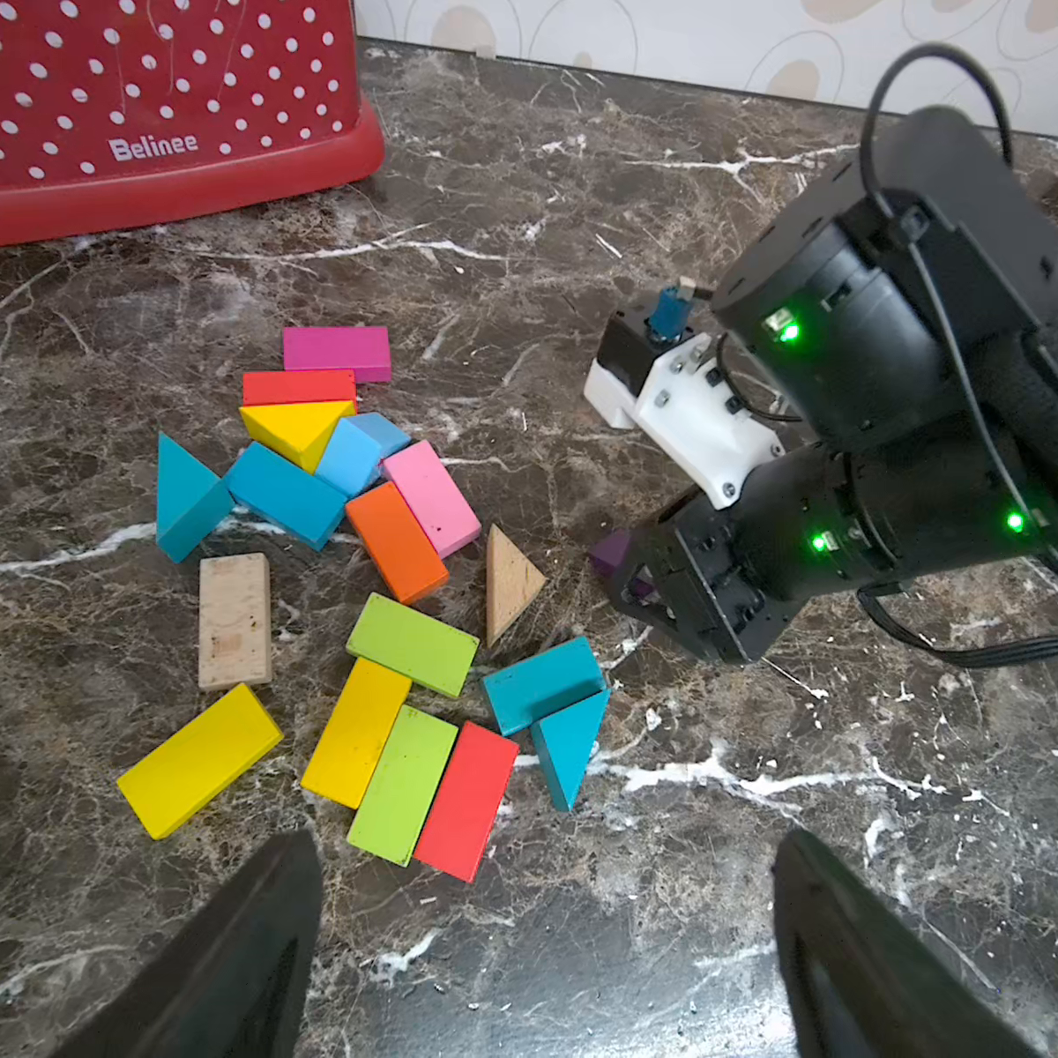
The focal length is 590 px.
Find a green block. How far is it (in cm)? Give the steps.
Location: (397, 802)
Endpoints: (374, 773), (434, 798)
Apparent size = sqrt((434 - 374)^2 + (798 - 773)^2) = 65 px
Physical size ≈ 3.0 cm
Distance = focal length * physical size / apparent size = 590 * 3.0 / 65 = 27.2 cm
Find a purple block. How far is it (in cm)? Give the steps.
Location: (314, 346)
Endpoints: (284, 354), (389, 354)
Apparent size = 389 - 284 = 105 px
Physical size ≈ 5.9 cm
Distance = focal length * physical size / apparent size = 590 * 5.9 / 105 = 33.2 cm
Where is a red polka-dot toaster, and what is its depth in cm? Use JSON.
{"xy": [38, 119], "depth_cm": 29.8}
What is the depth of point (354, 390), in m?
0.342
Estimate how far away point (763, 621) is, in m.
0.247
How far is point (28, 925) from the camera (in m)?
0.242
